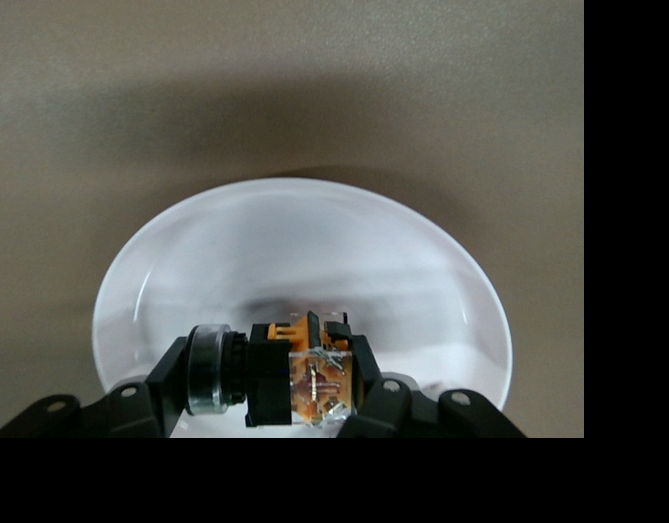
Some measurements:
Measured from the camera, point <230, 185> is 13.3 cm away.
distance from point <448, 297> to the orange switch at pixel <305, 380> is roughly 7.2 cm
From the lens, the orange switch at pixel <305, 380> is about 13.1 cm away.
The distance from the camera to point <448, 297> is 15.3 cm.
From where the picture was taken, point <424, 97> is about 13.0 cm away.
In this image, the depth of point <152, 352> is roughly 17.7 cm.
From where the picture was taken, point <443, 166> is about 13.8 cm away.
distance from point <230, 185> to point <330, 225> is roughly 4.4 cm
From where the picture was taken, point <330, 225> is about 14.5 cm away.
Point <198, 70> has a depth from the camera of 13.3 cm.
